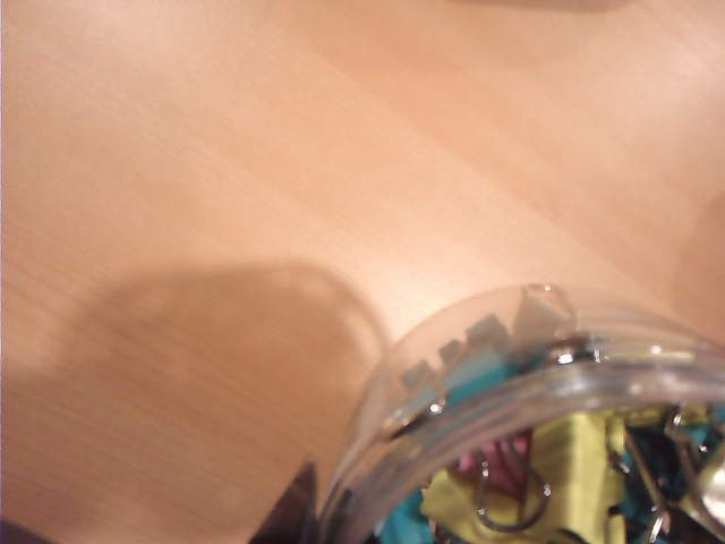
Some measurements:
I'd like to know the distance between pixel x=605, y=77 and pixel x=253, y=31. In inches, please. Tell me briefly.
approx 6.8 inches
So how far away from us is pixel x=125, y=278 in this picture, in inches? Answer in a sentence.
Pixel x=125, y=278 sits about 7.8 inches away.
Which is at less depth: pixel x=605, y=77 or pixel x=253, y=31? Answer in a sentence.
Pixel x=253, y=31 is closer to the camera.
